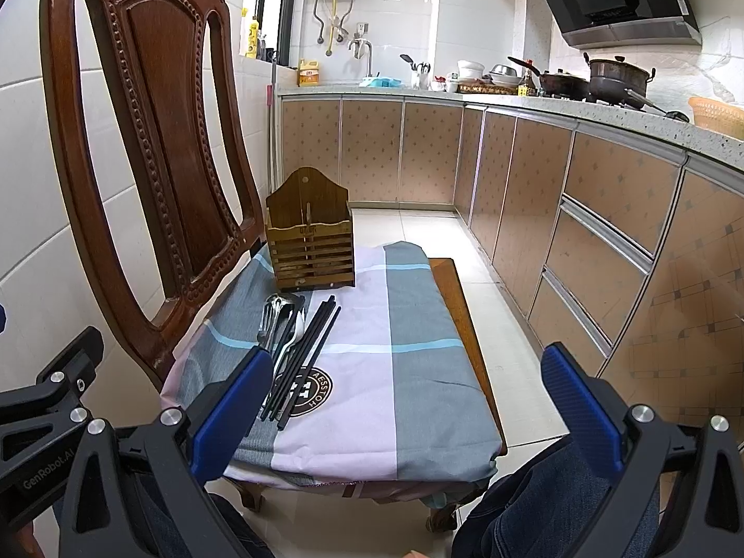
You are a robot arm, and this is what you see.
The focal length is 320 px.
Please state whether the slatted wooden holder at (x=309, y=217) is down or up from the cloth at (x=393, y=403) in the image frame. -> up
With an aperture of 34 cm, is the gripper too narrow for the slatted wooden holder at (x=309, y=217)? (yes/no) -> No
